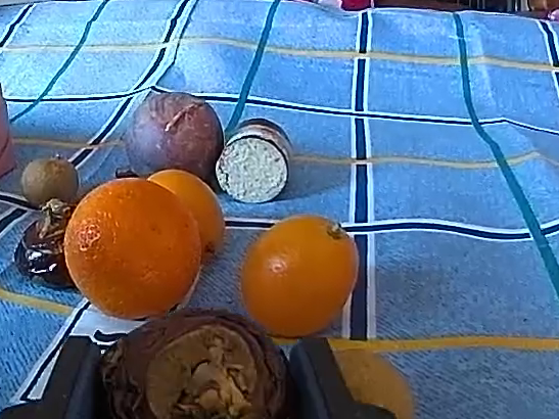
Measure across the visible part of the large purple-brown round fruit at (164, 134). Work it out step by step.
Physical span ≈ 4.6 cm
Opposite edges: (126, 127), (223, 146)
Span in pixels = sqrt((223 - 126)^2 + (146 - 127)^2) = 99 px
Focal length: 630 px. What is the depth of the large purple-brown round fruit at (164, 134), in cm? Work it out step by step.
Depth = focal length * physical span / span in pixels = 630 * 4.6 / 99 = 29.3 cm
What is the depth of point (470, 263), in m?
0.224
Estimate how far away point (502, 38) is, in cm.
43.8
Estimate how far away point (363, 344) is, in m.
0.190
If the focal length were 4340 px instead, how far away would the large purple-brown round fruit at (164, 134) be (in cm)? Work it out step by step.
Depth = focal length * physical span / span in pixels = 4340 * 4.6 / 99 = 201.7 cm
